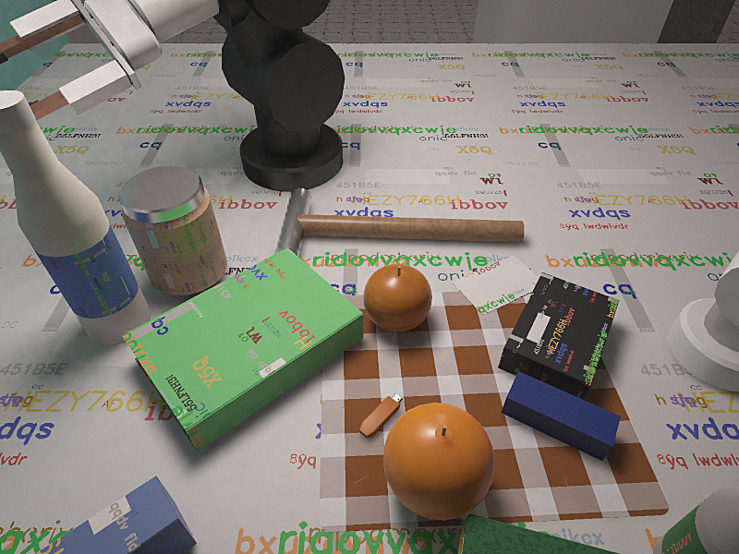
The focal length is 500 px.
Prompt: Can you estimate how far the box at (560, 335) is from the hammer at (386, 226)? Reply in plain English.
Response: I get 224 millimeters.

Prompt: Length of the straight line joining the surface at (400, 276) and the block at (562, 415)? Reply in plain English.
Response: I get 177 millimeters.

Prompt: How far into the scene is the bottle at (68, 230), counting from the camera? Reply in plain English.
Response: It's about 388 millimeters away.

